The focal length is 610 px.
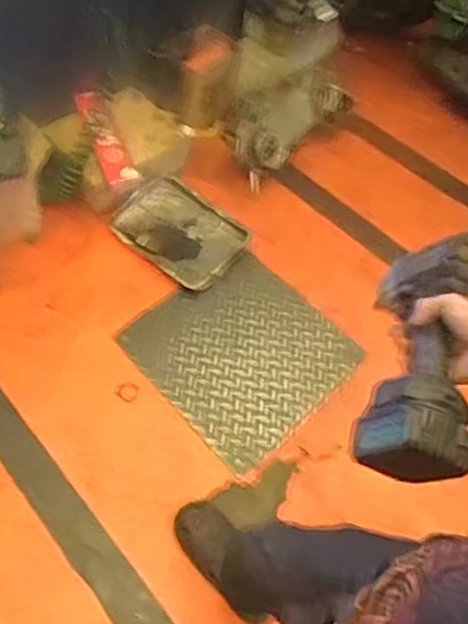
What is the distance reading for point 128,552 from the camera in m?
1.38

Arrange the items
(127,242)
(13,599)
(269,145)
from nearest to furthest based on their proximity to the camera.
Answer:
(13,599)
(127,242)
(269,145)

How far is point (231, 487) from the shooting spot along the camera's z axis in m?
1.48

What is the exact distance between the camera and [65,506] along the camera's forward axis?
1.41 m

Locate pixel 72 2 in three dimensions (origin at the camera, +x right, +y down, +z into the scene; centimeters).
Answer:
(-45.7, -87.6, 159.1)

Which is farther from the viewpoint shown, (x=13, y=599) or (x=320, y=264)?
(x=320, y=264)

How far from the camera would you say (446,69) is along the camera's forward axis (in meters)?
2.17

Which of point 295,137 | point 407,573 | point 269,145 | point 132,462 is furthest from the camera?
point 295,137

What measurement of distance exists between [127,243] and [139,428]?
557mm

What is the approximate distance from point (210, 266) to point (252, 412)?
1.488ft

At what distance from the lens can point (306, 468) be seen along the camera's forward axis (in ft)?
4.99

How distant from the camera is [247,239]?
1836mm

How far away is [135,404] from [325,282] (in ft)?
2.15

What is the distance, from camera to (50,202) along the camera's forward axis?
1.74 meters

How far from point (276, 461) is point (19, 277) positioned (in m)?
0.85

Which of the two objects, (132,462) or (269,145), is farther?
(269,145)

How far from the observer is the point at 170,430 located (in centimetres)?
154.2

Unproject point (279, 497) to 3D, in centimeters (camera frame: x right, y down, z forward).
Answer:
(10.0, 41.9, 147.7)

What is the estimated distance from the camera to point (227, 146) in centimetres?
205.7

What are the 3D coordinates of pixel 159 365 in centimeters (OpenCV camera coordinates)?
(-19.9, 13.6, 161.2)

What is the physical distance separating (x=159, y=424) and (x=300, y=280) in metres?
0.60

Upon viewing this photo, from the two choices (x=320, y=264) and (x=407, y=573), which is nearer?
(x=407, y=573)

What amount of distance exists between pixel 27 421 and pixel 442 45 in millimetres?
2167
